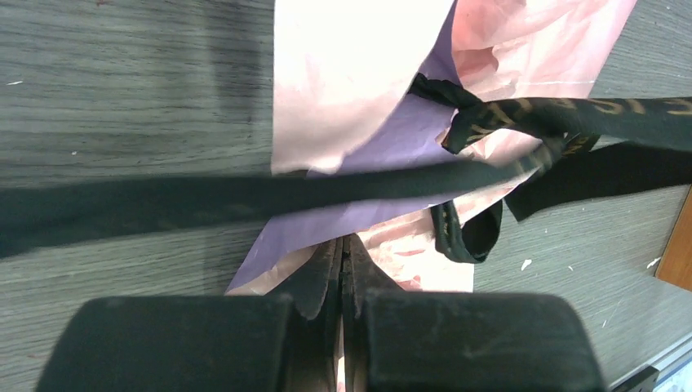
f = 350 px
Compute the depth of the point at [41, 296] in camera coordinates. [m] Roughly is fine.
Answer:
The point at [41, 296] sits about 0.11 metres away.
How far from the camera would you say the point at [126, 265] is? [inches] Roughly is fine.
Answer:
I'd say 5 inches.
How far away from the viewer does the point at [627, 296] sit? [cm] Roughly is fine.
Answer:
36 centimetres or so.
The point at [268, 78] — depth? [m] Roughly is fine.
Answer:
0.13 metres or so.
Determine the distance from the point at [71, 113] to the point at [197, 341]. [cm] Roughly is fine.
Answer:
Roughly 10 centimetres.
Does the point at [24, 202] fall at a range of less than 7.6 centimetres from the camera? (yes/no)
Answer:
No
